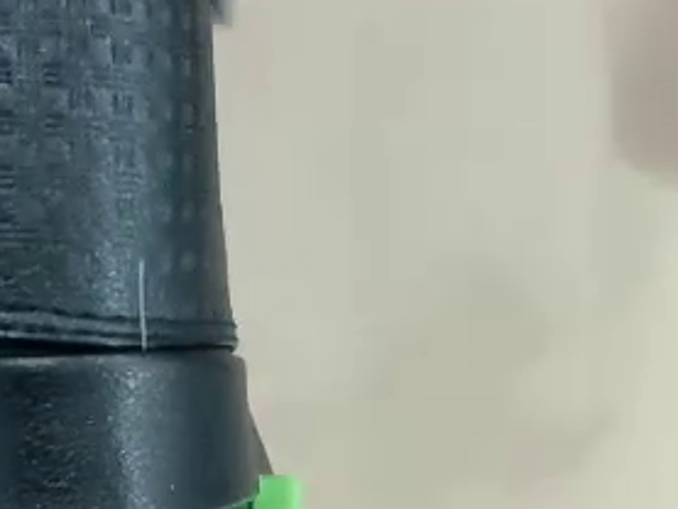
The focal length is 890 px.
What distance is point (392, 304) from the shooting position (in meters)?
0.526

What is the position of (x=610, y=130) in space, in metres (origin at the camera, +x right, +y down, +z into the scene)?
(0.182, -0.082, 0.572)

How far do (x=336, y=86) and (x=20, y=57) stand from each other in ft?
1.308

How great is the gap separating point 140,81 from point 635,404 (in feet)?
2.031

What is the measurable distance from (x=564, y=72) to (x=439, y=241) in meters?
0.136

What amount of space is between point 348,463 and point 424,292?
0.115m

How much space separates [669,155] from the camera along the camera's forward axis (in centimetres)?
60.2

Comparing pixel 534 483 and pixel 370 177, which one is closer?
pixel 370 177

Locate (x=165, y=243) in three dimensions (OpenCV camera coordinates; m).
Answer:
(-0.019, -0.001, 0.097)

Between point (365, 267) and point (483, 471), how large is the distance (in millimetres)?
182

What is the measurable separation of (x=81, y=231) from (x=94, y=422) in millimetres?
20

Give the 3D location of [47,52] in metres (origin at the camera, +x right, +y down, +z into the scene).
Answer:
(-0.030, -0.021, 0.087)

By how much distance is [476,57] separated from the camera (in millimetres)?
512

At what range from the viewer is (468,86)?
515mm

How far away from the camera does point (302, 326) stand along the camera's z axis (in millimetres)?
502

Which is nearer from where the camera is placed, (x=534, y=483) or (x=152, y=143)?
(x=152, y=143)

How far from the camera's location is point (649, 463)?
67.2 cm

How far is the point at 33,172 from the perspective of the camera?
0.284 feet

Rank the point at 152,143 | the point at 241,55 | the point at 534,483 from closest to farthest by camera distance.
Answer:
the point at 152,143
the point at 241,55
the point at 534,483

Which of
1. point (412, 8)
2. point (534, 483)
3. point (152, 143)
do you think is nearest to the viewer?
point (152, 143)

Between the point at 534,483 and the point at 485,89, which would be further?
the point at 534,483

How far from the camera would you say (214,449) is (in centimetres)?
10.1

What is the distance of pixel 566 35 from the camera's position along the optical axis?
1.766 feet
